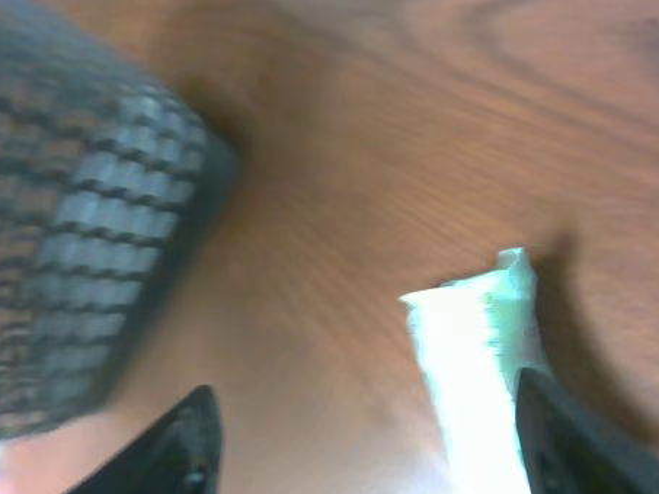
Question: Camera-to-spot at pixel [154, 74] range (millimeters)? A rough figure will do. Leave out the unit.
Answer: 573

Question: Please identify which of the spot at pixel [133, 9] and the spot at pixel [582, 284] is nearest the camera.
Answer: spot at pixel [582, 284]

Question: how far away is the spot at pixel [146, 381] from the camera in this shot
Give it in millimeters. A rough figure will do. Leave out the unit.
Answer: 433

